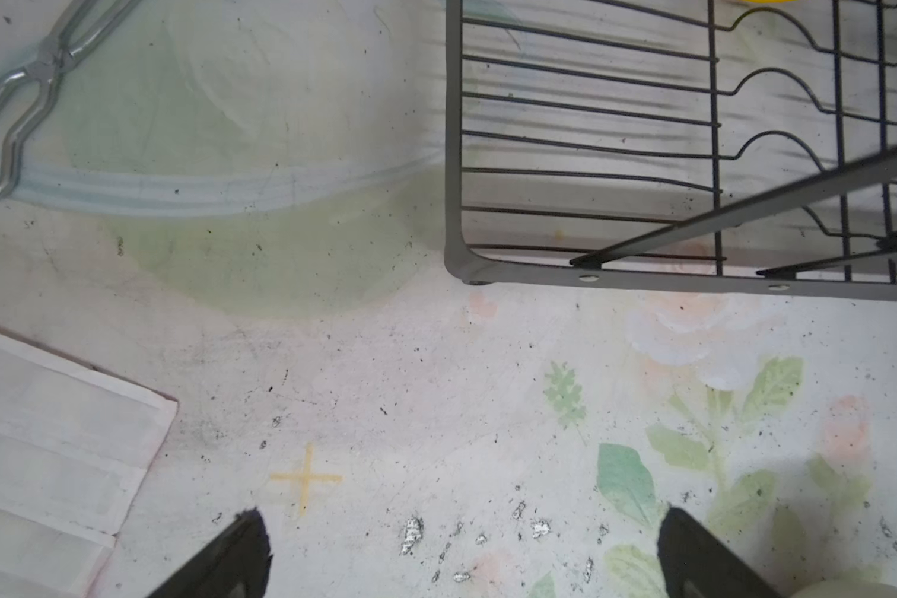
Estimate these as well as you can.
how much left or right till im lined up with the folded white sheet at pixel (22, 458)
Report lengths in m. 0.188 metres left, approximately.
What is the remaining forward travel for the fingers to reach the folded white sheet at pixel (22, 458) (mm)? Something like 67 millimetres.
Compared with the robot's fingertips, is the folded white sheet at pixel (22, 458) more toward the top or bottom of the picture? The folded white sheet at pixel (22, 458) is closer to the top edge than the robot's fingertips.
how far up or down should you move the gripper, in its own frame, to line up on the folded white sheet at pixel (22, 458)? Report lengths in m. It's 0.043 metres down in the gripper's frame.
